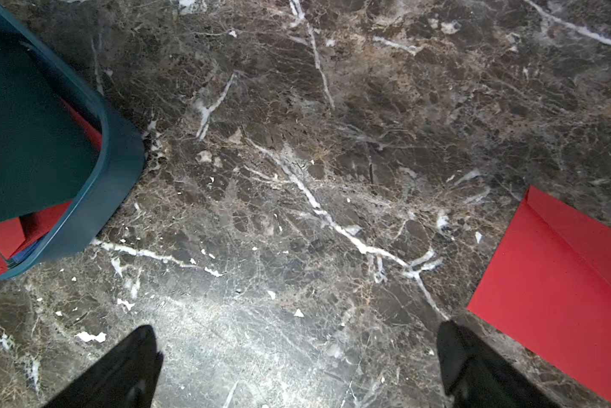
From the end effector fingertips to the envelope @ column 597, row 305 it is twenty-seven centimetres.
